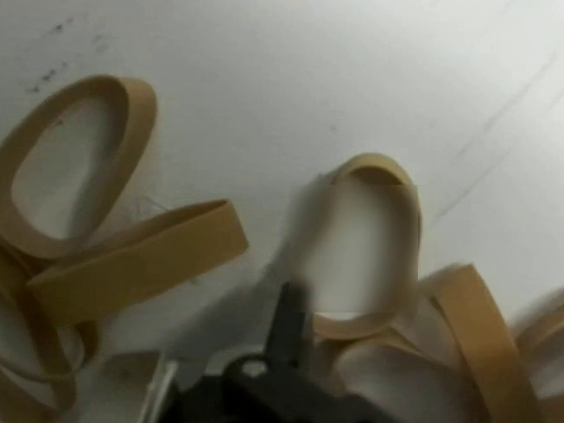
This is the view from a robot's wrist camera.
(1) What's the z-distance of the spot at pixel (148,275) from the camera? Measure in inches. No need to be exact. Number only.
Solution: 6
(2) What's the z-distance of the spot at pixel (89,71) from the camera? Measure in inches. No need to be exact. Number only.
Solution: 6
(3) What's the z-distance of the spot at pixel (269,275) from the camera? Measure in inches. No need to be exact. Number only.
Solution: 7
